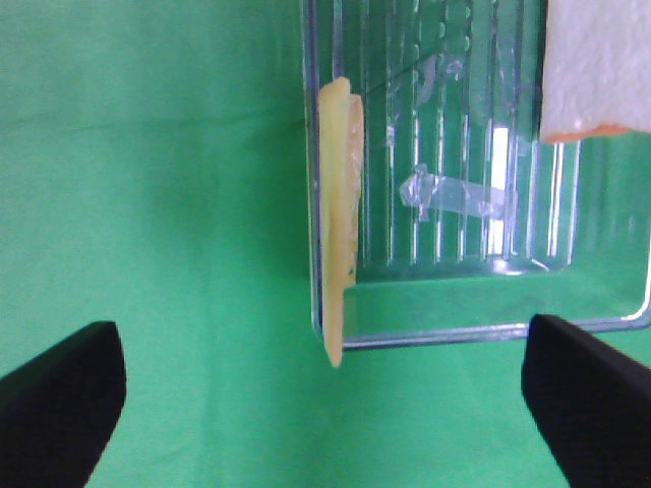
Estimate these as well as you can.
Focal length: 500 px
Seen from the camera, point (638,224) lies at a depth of 24.2 centimetres.
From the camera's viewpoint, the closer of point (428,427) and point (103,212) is point (103,212).
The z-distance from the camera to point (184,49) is 20.4 centimetres.
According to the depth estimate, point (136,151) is 21.0 centimetres from the camera.
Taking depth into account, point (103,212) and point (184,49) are 7.6 centimetres apart.
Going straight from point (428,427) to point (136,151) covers 19.0 centimetres.
